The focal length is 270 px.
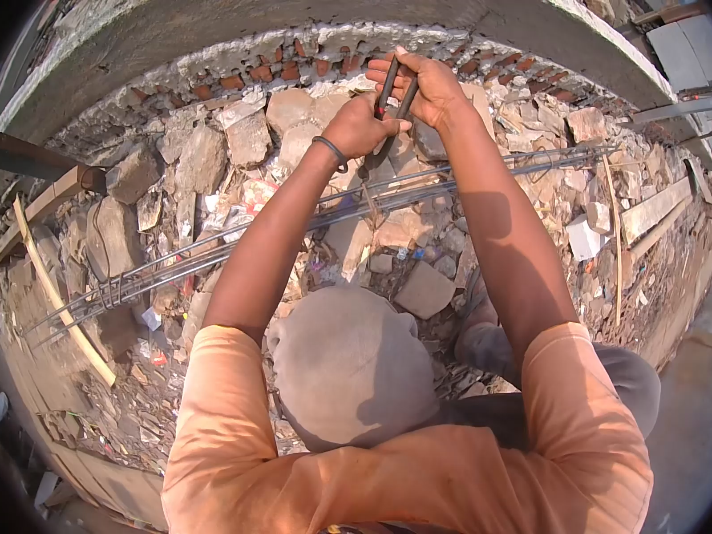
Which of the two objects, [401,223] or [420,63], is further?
[401,223]

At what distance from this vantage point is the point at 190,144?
1.520 ft

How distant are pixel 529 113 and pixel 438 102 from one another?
50.6 cm

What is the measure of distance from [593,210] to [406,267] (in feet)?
1.773

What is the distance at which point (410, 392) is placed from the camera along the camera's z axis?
221 millimetres

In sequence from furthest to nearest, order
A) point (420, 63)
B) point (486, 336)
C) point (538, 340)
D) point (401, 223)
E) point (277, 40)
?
point (401, 223), point (486, 336), point (277, 40), point (420, 63), point (538, 340)

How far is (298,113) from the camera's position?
0.472 metres

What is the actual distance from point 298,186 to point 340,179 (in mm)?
265

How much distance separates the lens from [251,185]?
0.530 meters

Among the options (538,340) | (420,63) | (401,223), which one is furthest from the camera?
(401,223)

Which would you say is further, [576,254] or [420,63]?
[576,254]

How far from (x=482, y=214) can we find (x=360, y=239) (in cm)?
30.5

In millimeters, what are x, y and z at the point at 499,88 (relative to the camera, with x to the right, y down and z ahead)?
(363, -460, 516)

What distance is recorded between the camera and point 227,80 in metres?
0.412

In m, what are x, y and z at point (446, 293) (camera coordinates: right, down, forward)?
(0.195, 0.058, 0.564)

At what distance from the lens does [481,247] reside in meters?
0.278

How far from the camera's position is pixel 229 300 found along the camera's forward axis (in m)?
0.262

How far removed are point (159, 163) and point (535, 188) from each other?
36.67 inches

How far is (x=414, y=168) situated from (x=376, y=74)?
23.2 centimetres

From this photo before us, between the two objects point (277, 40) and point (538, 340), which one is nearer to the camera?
point (538, 340)

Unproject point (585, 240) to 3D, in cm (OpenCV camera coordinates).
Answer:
(61.8, -6.9, 54.1)

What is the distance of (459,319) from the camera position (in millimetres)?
603

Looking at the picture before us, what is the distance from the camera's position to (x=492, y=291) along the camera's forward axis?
0.276 meters
